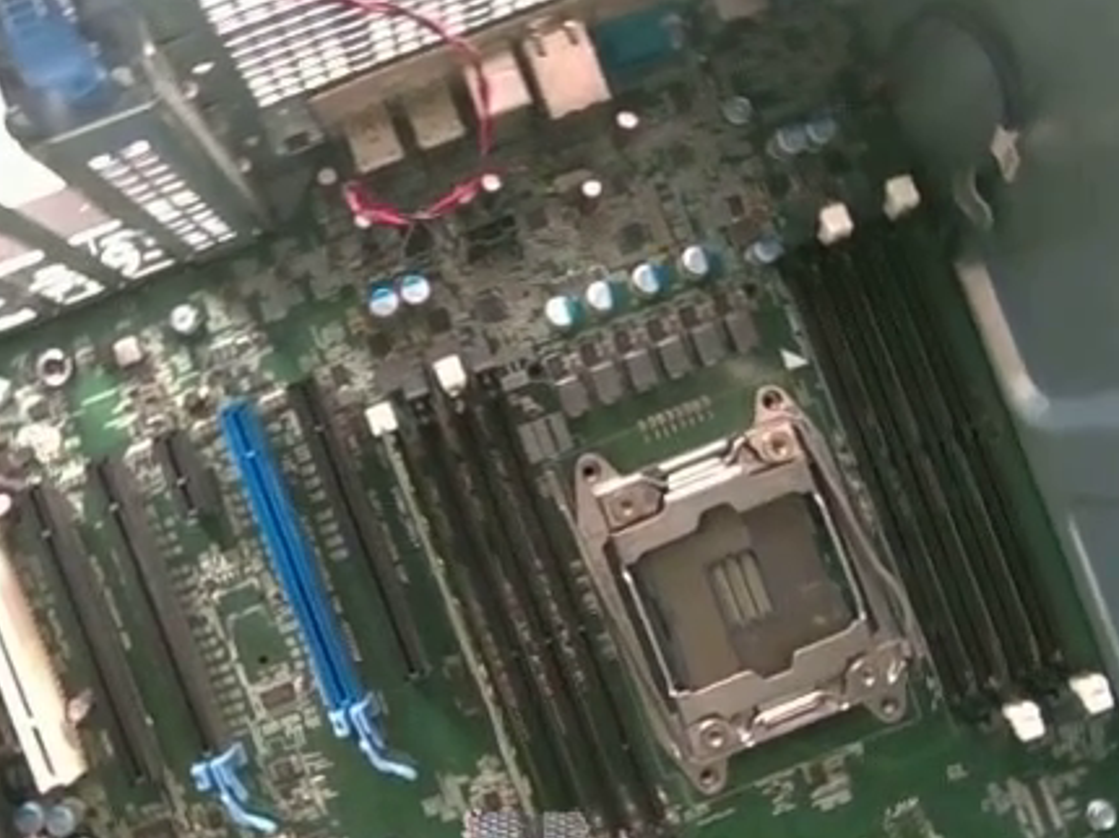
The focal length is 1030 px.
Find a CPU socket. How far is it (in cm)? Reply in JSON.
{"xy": [750, 594], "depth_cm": 29.7}
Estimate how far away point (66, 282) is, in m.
0.28
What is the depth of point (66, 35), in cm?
17.7
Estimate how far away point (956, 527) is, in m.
0.30
